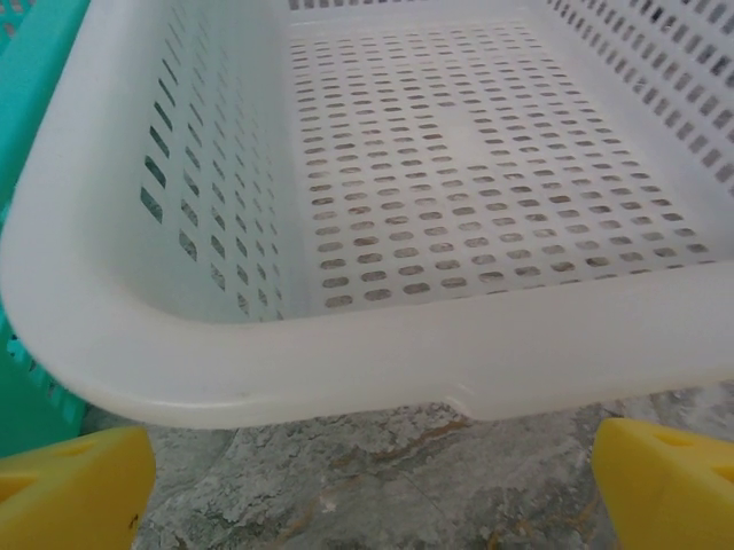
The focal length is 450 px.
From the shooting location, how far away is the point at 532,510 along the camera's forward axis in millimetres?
138

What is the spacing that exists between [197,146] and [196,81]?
3.0 cm

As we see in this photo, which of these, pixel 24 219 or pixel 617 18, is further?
pixel 617 18

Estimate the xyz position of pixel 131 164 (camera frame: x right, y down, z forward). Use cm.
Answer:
(-4.7, -2.2, 8.9)

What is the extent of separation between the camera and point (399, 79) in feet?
0.90

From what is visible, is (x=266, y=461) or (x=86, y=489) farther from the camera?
(x=266, y=461)

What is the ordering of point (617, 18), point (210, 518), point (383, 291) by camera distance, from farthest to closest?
point (617, 18)
point (383, 291)
point (210, 518)

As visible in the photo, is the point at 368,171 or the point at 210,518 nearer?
the point at 210,518

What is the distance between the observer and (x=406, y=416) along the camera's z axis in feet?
0.51

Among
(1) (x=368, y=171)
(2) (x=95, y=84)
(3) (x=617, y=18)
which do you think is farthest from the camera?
(3) (x=617, y=18)

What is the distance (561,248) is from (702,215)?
0.07 meters

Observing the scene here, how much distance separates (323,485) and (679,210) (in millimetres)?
197

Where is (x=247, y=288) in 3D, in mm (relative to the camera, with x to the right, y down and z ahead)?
(-36, 4, 132)

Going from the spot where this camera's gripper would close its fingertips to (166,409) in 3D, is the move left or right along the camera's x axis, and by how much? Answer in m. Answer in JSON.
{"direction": "left", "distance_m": 0.026}

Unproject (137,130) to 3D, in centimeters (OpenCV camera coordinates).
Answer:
(-5.0, -3.1, 9.6)

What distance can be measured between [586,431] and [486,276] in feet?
0.22

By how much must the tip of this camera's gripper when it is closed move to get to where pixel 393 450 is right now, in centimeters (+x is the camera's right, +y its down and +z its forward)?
(0.7, 2.3, 5.6)

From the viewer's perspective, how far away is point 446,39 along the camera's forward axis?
0.31 metres

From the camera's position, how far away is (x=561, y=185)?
217 millimetres

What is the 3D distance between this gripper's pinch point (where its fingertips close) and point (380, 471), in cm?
5.9

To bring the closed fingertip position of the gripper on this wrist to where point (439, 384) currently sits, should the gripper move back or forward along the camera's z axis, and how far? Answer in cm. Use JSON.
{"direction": "back", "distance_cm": 3.9}

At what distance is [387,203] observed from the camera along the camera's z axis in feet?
0.69

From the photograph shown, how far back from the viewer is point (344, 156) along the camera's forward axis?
0.23 m

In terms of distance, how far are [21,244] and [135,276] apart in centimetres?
1.6

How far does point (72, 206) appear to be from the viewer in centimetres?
7.1

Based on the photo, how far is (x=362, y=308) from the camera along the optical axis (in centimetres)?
17.5
